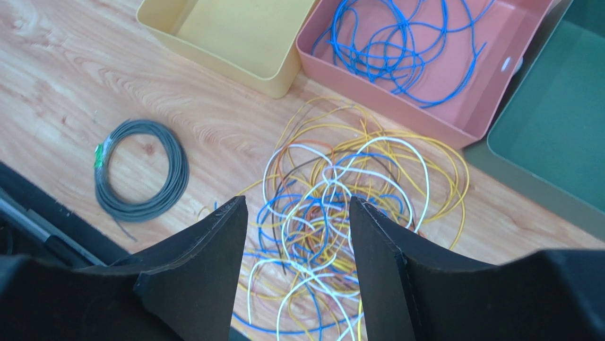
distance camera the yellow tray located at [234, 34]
38 centimetres
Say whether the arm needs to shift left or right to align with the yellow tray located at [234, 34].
left
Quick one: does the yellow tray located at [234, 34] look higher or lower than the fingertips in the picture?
higher
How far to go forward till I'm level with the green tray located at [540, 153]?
13 centimetres
